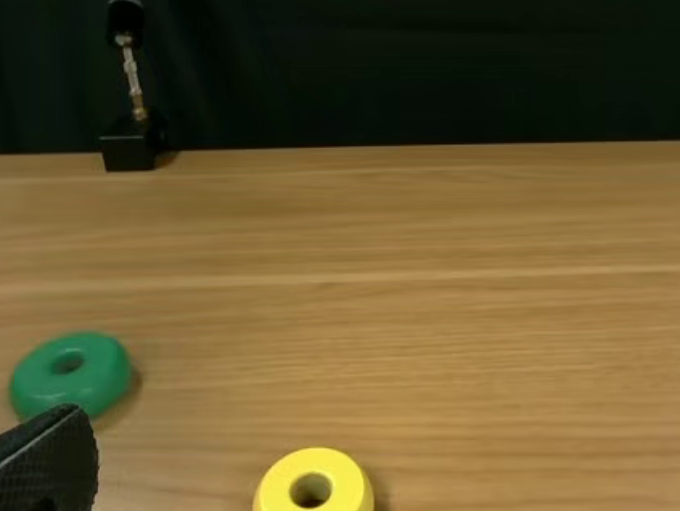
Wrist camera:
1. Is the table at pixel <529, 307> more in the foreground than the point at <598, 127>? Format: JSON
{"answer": true}
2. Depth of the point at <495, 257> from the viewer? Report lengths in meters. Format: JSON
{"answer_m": 0.439}
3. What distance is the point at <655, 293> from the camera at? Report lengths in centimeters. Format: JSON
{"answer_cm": 39.3}
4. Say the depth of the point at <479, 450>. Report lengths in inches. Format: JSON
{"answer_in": 11.8}
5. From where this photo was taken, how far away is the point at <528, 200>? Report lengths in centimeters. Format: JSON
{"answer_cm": 51.1}
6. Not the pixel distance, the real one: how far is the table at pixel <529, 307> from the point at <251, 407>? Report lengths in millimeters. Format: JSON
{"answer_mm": 180}
